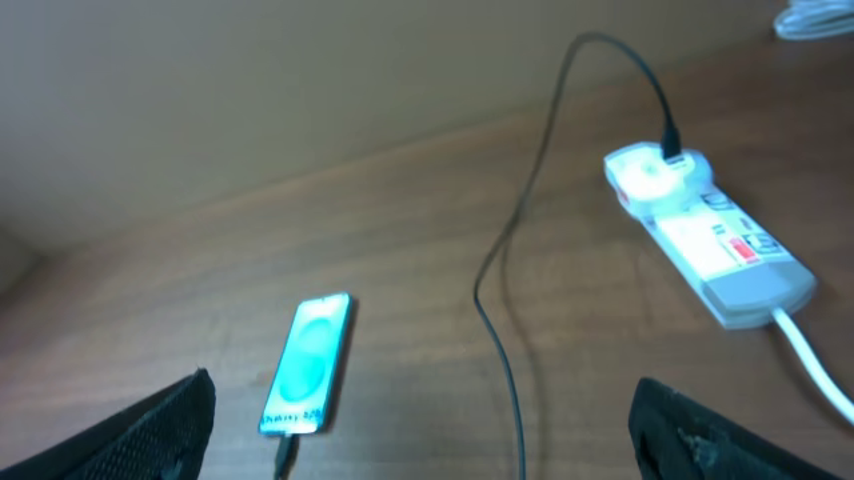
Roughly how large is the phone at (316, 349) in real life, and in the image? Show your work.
Real size ~ 14.8 cm
Opposite edges: (289, 434), (335, 293)
Size in the image = sqrt((335 - 289)**2 + (434 - 293)**2) = 148 px
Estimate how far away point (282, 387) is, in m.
0.408
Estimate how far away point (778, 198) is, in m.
0.370
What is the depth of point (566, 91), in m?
0.615
